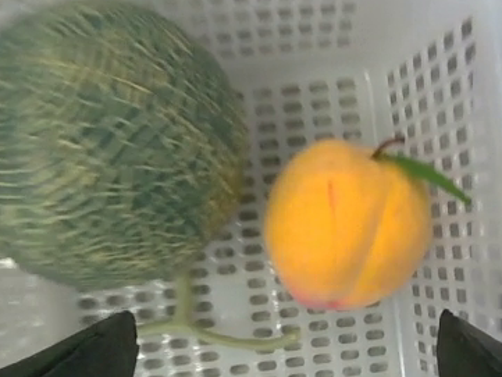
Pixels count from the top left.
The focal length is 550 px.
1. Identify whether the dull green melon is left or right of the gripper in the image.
left
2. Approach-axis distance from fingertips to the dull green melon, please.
0.067 m
